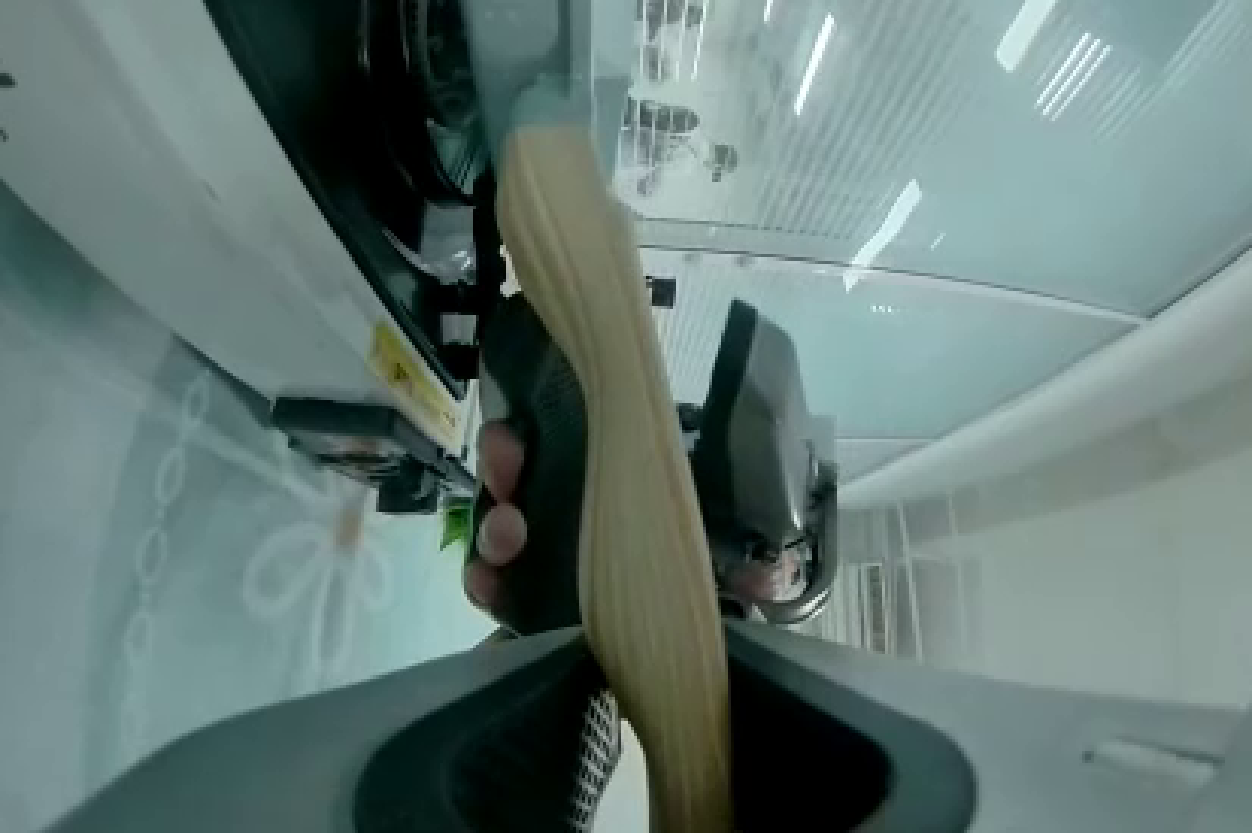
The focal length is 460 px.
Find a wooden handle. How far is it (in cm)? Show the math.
Pixel: (650, 619)
Edge pixels: (581, 550), (701, 528)
Apparent span = sqrt((701 - 581)^2 + (550 - 528)^2) = 122 px
Physical span: about 2.4 cm
Depth = focal length * physical span / apparent span = 460 * 2.4 / 122 = 9.0 cm
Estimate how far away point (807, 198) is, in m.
0.674
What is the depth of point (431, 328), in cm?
15.4
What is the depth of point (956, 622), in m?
2.650
